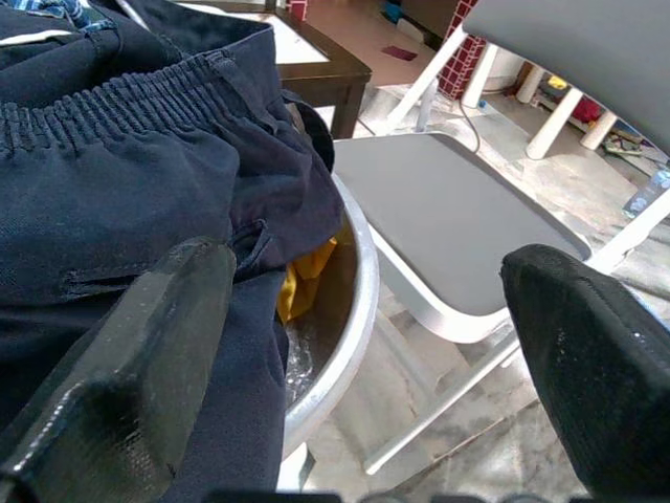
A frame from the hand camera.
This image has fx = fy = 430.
Could you tell me how far apart the silver metal basin at <352, 305> and pixel <241, 469> really are? Use centimetres. Leave out the unit. 12.3
What distance separates pixel <215, 97> from the camera? Use centimetres. Leave out the unit. 18.1
I'd like the distance from the camera to pixel <428, 269>. Use centimetres. Leave out the unit. 53.3
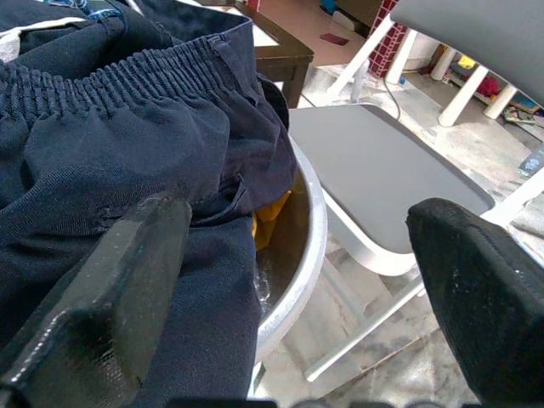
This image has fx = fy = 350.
Could you tell me how far apart pixel <165, 109> and pixel <49, 202> really are? Use centimetres. Leave out the unit. 6.2
What distance separates pixel <83, 30> from the camera? Use centimetres. Leave out the unit. 16.6
I'd like the distance from the camera to pixel <27, 150>. Use centimetres. Leave out the unit. 11.4
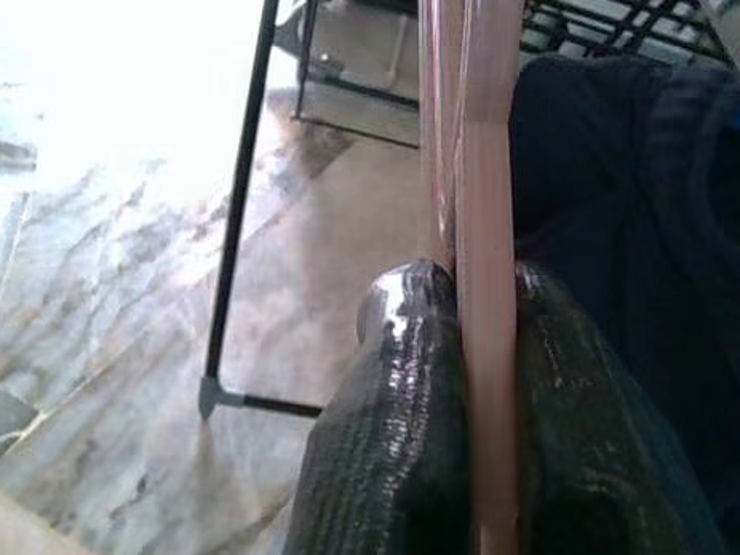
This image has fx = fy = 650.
Could you tell me how far apart pixel <509, 392> and pixel <480, 365> really are? Use centimetres. Leave out the unit. 0.4
What distance separates pixel <235, 403> from the camera? Use centimetres. Leave out the unit. 81.4
I'd like the distance from the camera to pixel <480, 365>. Use centimetres. Leave out the unit. 6.8
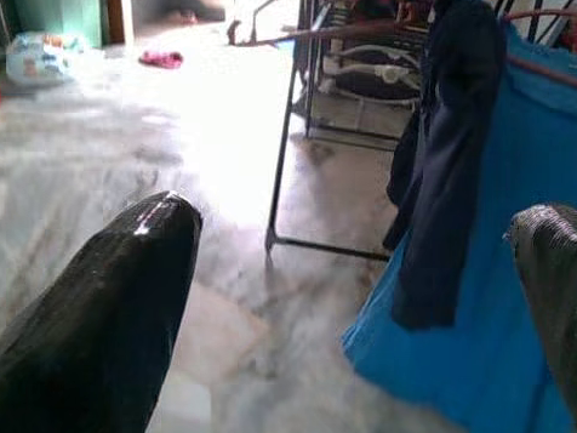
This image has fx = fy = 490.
Could you tell me how far apart the dark navy garment at <445, 149> and pixel <447, 399> really are? Use centimetres. Leave out the unit. 50.4
What distance separates the dark navy garment at <445, 149> from the camera? Use centimetres. Leave out the unit. 52.0
I'd like the distance from the camera to pixel <447, 399>. Use centimetres. Leave out the unit. 83.1
